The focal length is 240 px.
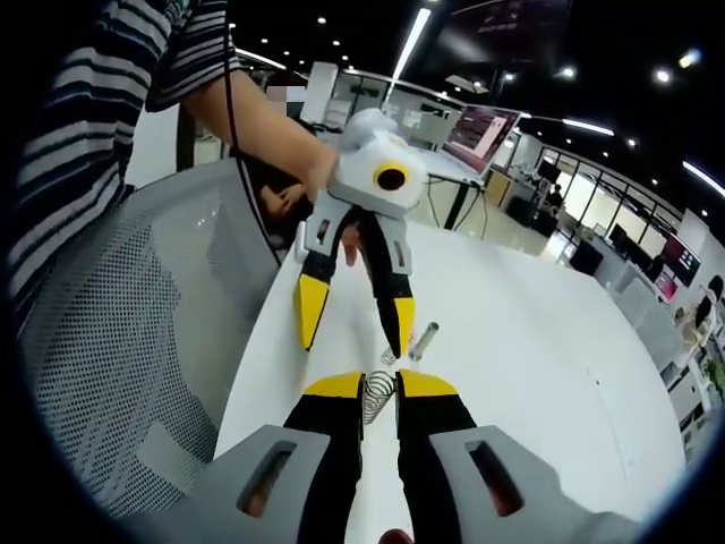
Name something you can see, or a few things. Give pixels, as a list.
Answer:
- grey mesh chair (125, 341)

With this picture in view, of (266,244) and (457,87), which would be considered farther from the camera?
(457,87)

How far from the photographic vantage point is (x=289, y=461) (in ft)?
0.14

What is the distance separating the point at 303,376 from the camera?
0.714ft

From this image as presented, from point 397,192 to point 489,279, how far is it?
14.92 inches

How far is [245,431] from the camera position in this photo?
5.99 inches

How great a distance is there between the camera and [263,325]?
10.02 inches

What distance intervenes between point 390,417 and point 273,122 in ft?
1.12

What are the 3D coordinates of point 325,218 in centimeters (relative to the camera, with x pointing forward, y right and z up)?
(18.9, -3.8, 4.1)

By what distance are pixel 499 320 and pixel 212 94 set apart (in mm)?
547

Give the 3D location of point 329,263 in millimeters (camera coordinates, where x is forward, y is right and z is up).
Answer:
(175, -32, 4)

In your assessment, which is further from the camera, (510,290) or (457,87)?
(457,87)

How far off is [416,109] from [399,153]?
229.04 inches

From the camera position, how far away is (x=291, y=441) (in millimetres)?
50

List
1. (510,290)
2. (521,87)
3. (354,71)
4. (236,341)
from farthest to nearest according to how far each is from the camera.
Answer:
1. (354,71)
2. (521,87)
3. (510,290)
4. (236,341)

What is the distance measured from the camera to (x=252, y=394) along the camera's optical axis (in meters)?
0.18

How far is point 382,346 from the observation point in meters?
0.28

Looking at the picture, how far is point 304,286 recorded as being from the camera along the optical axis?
0.16m
